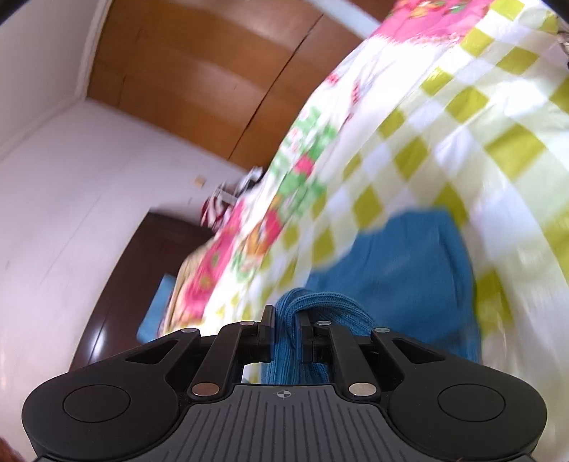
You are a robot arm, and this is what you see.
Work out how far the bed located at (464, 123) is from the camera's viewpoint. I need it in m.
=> 0.253 m.
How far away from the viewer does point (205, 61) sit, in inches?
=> 73.0 in.
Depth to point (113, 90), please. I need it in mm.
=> 2005 mm.
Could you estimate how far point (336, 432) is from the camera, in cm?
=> 3.8 cm.
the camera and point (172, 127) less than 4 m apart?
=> Yes.
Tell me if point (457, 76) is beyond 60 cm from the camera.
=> No.
